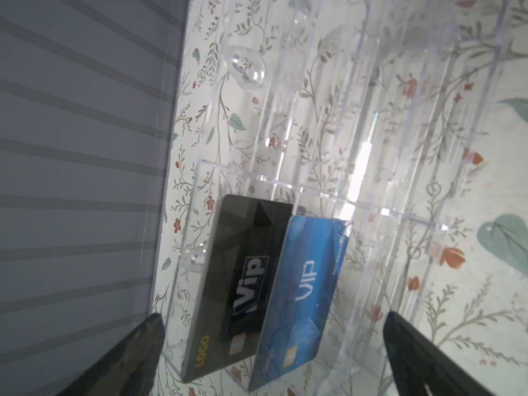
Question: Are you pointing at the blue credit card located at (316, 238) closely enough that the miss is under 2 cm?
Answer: No

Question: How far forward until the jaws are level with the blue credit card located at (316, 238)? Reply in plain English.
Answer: Measured along the approach axis, the fingertips are short of the blue credit card located at (316, 238) by 2.9 cm.

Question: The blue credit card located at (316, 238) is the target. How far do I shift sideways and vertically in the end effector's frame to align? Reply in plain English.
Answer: In the gripper's own frame, pointing the fingers straight at the blue credit card located at (316, 238) calls for a shift of 2.3 cm to the right and 2.0 cm up.

